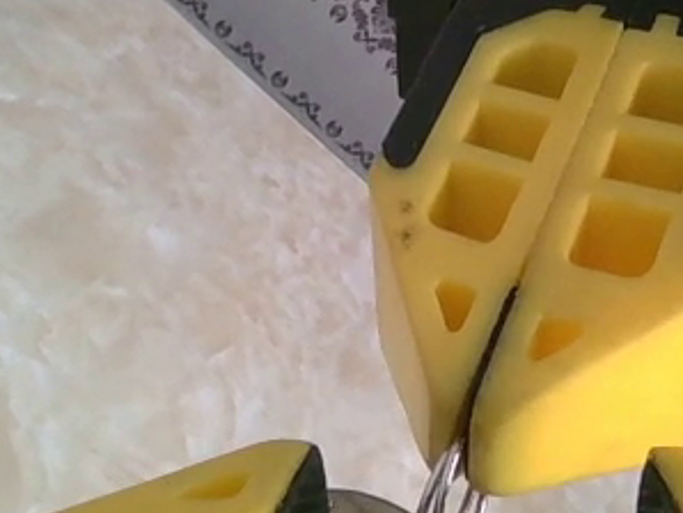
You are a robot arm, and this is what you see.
<question>How far is the point at (624, 308) from me, looking through this camera (inches)? Roughly is fine. Answer in JSON.</question>
<answer>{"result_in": 4}</answer>
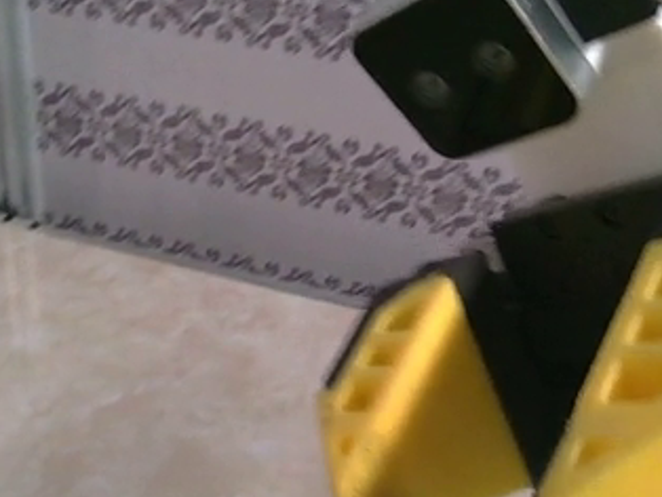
<question>How far is the point at (515, 331) from me, looking through this camera (inches)? Roughly is fine. Answer in JSON.</question>
<answer>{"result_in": 8}</answer>
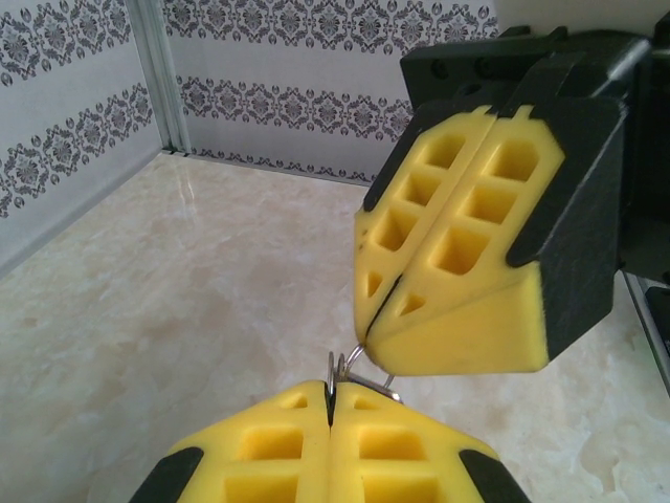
<question>How far is the point at (23, 446) from me, looking through this camera (inches)? Roughly is fine. Answer in JSON.</question>
<answer>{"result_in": 13}</answer>
